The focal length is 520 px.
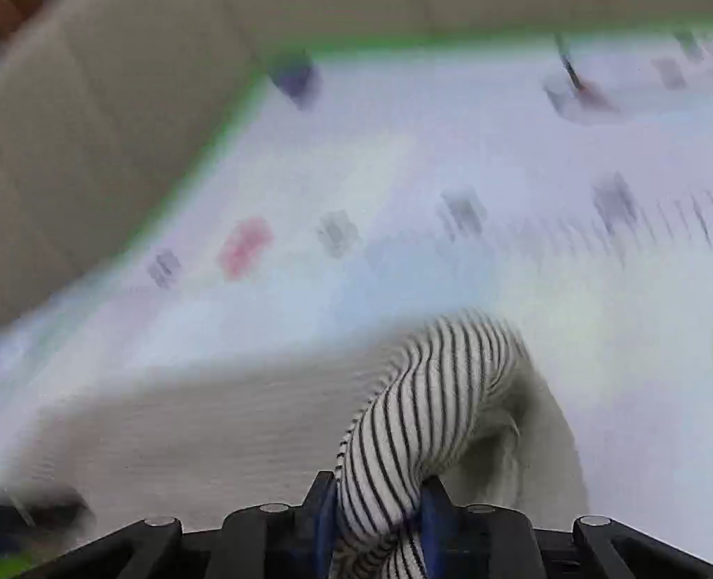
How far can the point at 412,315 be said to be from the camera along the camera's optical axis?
0.284m

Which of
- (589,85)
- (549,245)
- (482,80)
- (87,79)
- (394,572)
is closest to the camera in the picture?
(394,572)

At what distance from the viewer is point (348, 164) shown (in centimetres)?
46.9

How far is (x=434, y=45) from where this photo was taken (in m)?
0.494

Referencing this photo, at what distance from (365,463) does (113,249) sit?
2.066 feet

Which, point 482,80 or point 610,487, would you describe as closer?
point 610,487

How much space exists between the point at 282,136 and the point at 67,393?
322mm

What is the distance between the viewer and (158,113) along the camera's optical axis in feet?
1.801

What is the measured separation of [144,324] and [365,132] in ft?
0.880

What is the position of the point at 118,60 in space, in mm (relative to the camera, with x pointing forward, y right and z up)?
(516, -269, 270)

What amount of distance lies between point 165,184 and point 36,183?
0.641 feet

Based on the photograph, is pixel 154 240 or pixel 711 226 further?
pixel 154 240

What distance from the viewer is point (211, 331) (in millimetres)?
375

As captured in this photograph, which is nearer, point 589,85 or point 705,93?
point 705,93

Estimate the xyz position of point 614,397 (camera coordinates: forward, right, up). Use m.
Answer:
(0.191, 0.105, -0.041)

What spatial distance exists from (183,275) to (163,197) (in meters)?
0.185

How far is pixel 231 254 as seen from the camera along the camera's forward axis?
453 mm

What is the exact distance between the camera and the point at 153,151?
22.56 inches

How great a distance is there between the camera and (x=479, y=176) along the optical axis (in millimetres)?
365

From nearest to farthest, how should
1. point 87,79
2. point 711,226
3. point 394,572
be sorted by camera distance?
point 394,572, point 711,226, point 87,79

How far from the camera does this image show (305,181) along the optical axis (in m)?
0.483

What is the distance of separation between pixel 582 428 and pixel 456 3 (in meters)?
0.445

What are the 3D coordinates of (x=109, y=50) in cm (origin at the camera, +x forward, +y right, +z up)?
(50.8, -28.0, 28.3)
